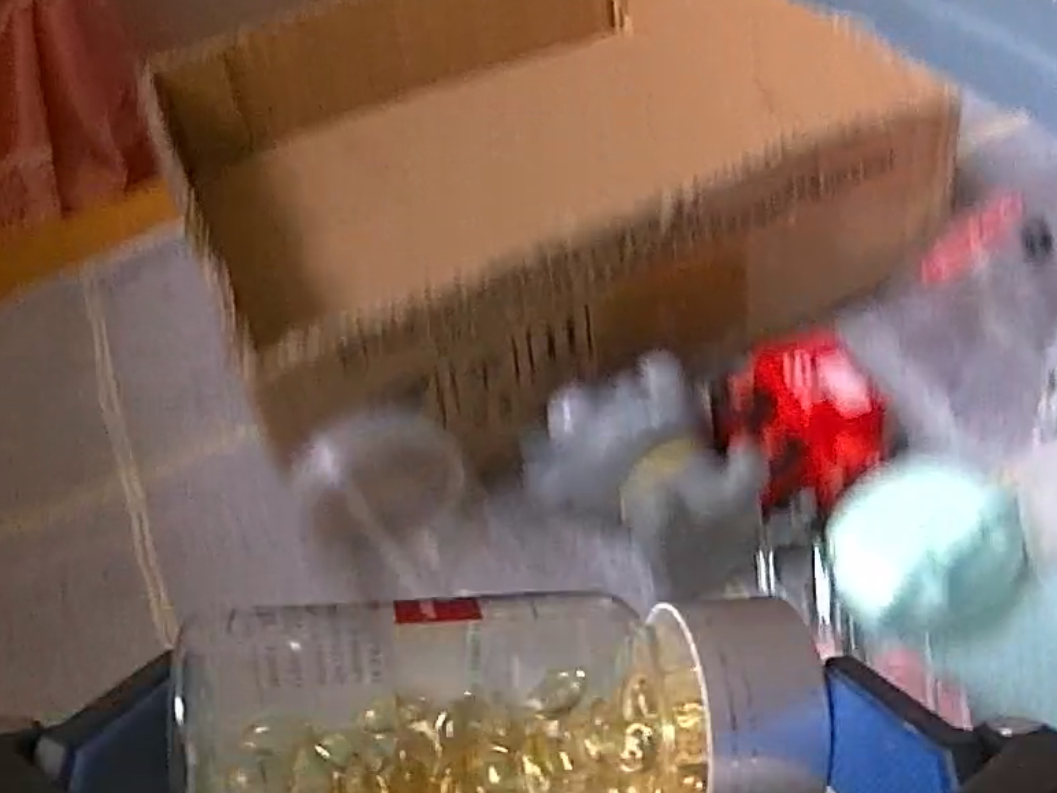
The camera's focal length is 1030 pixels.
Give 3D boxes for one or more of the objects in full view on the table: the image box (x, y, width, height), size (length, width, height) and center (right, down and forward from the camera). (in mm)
mint green ball: [824, 456, 203, 181], [57, 45, 22], [109, 44, 268] mm

